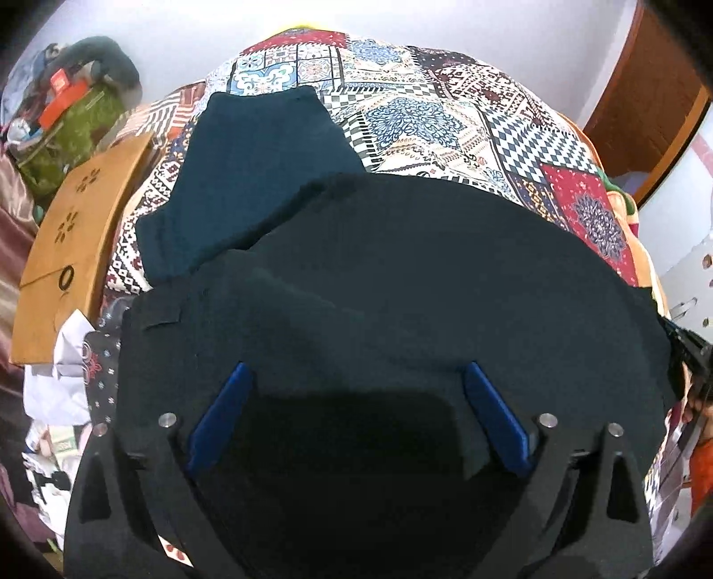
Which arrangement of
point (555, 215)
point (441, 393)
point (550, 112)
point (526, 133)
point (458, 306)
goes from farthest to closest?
1. point (550, 112)
2. point (526, 133)
3. point (555, 215)
4. point (458, 306)
5. point (441, 393)

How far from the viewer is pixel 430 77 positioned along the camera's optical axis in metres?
0.417

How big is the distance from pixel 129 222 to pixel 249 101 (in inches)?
10.17

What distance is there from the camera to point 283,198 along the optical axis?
0.221m

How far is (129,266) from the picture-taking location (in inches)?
8.71

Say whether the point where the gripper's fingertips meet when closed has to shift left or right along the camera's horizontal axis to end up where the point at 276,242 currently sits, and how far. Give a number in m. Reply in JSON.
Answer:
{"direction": "left", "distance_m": 0.053}

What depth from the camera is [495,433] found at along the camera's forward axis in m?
0.079

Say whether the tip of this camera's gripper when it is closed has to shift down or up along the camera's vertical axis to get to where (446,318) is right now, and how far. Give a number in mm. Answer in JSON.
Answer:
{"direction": "up", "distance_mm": 20}

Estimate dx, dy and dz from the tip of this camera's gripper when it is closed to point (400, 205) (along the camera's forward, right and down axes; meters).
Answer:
(0.031, 0.026, -0.085)

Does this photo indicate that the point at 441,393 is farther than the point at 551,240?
No

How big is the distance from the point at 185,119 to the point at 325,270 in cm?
73.7

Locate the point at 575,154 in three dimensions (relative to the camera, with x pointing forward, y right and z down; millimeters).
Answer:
(320, 379, -232)

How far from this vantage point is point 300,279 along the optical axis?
14.7cm

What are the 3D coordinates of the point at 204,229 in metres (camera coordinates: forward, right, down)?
(0.234, -0.149, -0.057)

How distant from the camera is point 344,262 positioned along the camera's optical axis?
0.150 meters

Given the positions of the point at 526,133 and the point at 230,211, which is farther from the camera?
the point at 526,133

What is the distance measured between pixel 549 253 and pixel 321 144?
232mm

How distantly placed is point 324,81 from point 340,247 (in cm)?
43.3

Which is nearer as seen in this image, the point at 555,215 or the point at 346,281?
the point at 346,281

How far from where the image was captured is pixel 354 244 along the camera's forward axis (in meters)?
0.155

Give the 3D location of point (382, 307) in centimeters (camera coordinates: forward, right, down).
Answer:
(12.9, 1.2, 0.9)

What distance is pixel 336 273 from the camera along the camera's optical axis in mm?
146

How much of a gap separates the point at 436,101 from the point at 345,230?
28.2cm

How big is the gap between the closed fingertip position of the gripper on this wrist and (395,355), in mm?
23

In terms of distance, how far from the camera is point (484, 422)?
89mm

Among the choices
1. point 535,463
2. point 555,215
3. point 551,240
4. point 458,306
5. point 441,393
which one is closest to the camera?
point 535,463

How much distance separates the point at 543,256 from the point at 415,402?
0.124 meters
